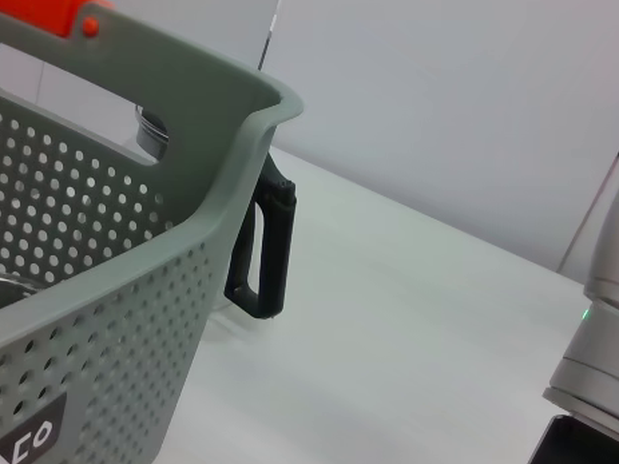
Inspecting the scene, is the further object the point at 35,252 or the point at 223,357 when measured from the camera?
the point at 223,357

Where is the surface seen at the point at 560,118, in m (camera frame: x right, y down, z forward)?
(0.259, -0.117, 0.871)

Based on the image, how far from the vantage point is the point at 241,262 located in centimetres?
53.7

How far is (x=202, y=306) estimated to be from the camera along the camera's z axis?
343mm

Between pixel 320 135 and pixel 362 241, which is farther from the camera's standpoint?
pixel 320 135

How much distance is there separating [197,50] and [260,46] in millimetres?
576

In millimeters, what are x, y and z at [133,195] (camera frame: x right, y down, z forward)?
(-88, -18, 403)

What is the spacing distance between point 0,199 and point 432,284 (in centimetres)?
41.2

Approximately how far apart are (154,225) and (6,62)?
0.22 metres

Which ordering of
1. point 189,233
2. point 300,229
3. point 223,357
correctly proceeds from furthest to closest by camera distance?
point 300,229, point 223,357, point 189,233

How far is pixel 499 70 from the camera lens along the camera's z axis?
87.6 centimetres

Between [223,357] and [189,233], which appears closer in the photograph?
[189,233]

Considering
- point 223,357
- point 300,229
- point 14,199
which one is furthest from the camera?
point 300,229

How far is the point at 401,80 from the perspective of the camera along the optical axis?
90.9 centimetres

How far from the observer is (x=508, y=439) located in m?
0.53

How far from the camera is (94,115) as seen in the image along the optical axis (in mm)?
666

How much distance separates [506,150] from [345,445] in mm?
514

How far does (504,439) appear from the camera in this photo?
0.53 meters

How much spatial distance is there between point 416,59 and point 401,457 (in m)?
0.53

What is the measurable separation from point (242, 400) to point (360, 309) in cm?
18.5

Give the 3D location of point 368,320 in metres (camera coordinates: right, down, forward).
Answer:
(0.045, 0.067, 0.622)

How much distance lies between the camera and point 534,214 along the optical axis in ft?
2.97

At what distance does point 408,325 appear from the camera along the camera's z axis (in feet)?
2.09
